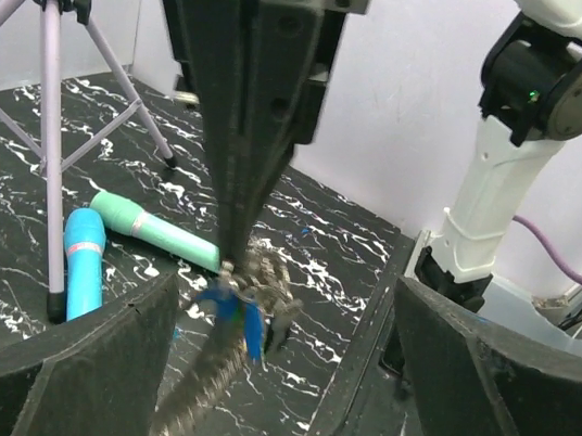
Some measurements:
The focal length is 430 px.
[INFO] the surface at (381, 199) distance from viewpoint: 85.1 cm
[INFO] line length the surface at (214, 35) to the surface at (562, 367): 14.7 cm
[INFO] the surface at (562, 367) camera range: 7.0 cm
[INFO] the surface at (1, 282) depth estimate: 44.2 cm
